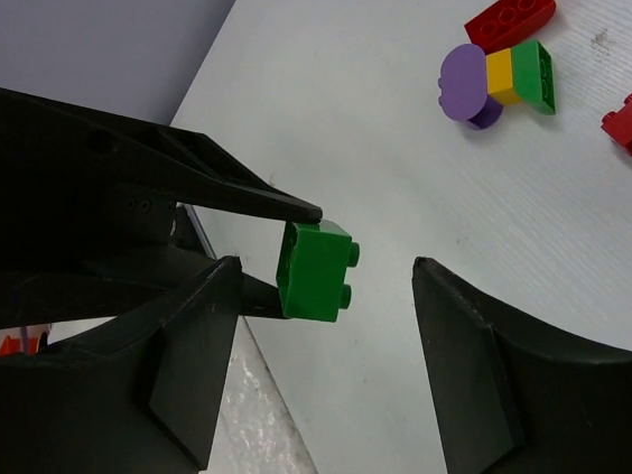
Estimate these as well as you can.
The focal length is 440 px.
Which way does the yellow brick at column 500, row 79 slide in the picture if it's pulled away from the green brick at column 318, row 252, left or right?
right
Does the yellow brick at column 500, row 79 fail to be farther from the camera than the green brick at column 318, row 252?
no
To help a person at the camera spot the yellow brick at column 500, row 79, should I tell them it's left or right of the green brick at column 318, row 252?
right
If you slide a card upward over the picture from the bottom, which of the green brick at column 318, row 252 or the yellow brick at column 500, row 79 disappears later?
the yellow brick
